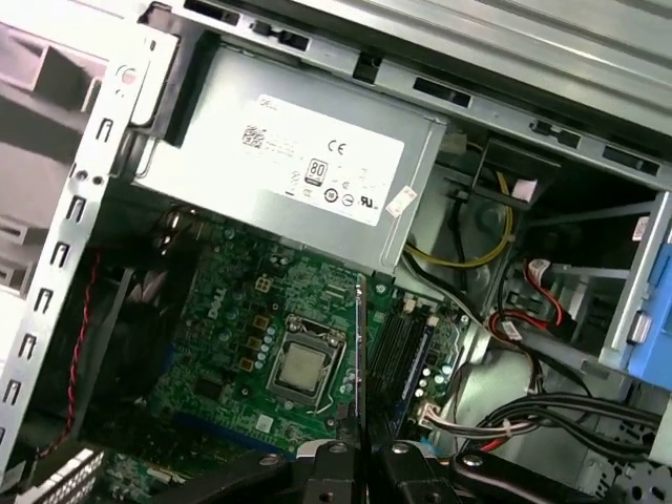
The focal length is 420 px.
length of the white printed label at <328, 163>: 7.5 centimetres
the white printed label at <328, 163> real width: 4.1 centimetres
